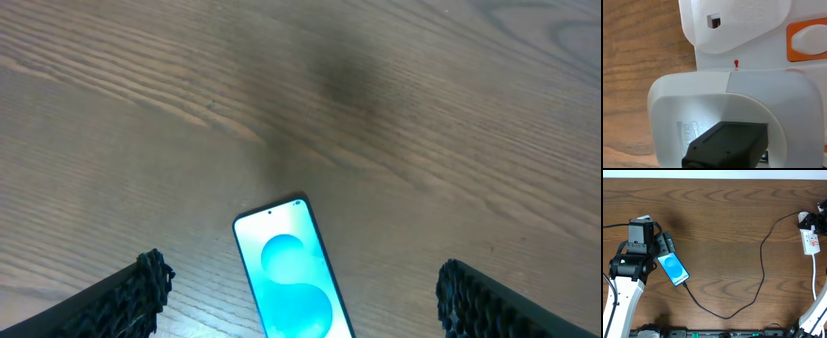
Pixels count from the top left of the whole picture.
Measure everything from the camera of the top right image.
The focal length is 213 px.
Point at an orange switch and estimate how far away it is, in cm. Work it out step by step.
Location: (814, 39)
Edges: (814, 20), (818, 58)
Apparent size = sqrt((818 - 814)^2 + (58 - 20)^2) = 38 px
Real size: about 1.5 cm
Distance from the camera = focal length * real size / apparent size = 213 * 1.5 / 38 = 8.4 cm
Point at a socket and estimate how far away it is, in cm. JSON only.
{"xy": [817, 10], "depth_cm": 8.1}
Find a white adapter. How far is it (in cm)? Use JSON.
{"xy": [739, 114], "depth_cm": 6.9}
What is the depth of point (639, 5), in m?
0.145
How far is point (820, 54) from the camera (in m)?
0.085
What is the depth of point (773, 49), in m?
0.089
